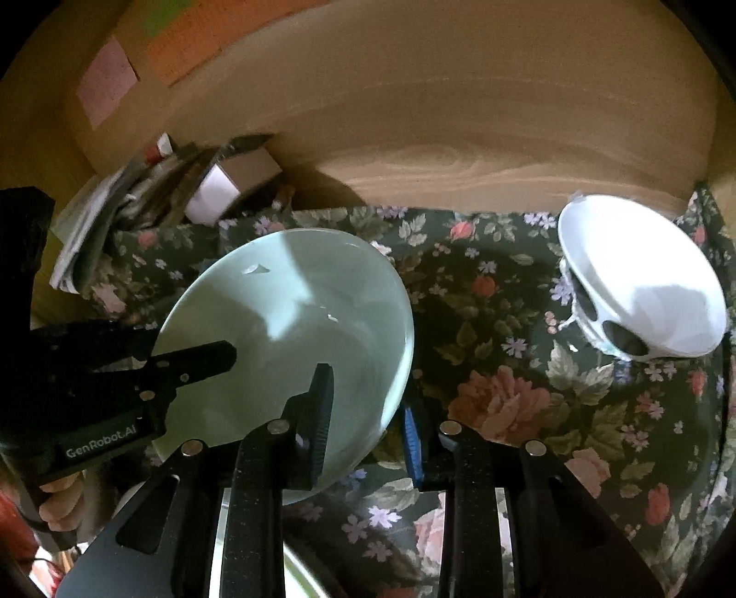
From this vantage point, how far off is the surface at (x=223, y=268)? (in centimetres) 15.5
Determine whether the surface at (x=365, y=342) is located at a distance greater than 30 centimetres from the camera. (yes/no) No
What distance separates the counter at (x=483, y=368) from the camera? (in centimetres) 14.8
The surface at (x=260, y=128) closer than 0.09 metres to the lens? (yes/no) No
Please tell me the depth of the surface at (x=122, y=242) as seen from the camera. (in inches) 7.3
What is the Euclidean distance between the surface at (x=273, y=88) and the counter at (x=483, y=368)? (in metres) 0.261
